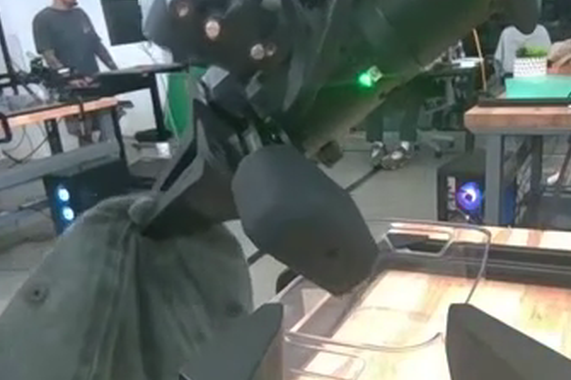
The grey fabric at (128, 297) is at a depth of 0.258 metres.
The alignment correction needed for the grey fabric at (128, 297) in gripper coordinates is 0.100 metres to the left and 0.060 metres down.
